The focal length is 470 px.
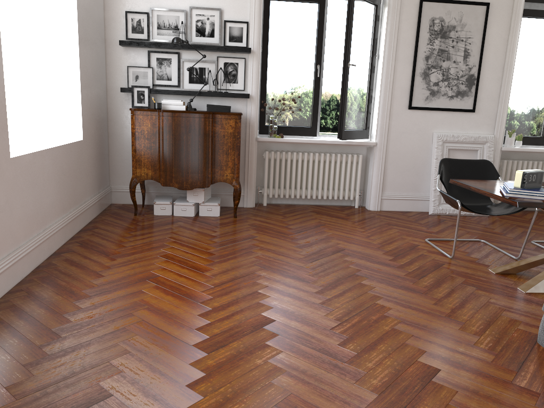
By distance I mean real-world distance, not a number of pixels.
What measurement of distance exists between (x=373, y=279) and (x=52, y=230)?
8.82 feet

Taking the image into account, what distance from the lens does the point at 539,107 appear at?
6.47 meters

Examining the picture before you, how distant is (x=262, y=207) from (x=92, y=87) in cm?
245

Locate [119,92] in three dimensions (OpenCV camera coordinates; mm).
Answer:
(-1841, -1472, 5678)

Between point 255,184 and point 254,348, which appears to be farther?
point 255,184

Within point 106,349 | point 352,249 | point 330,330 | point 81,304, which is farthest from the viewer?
point 352,249

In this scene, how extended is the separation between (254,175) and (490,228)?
2936 millimetres

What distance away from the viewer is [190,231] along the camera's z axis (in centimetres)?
487

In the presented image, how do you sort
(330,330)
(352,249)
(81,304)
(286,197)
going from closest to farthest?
(330,330) → (81,304) → (352,249) → (286,197)

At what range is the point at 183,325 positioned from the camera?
9.24ft

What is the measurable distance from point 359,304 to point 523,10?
483 centimetres

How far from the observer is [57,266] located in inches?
145

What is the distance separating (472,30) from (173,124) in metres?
3.87

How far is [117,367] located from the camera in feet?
7.72

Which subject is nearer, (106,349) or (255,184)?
(106,349)

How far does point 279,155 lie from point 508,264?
3.09 metres

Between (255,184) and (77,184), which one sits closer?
(77,184)

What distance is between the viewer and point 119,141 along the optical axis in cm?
581

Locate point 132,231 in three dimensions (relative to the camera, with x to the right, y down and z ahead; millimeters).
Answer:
(-1413, 173, 4772)

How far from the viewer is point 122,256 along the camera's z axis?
13.1 ft

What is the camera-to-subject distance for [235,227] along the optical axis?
5.10 m

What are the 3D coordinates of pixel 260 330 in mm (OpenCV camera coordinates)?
(-71, 691, 2808)

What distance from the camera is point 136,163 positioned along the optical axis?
5269mm
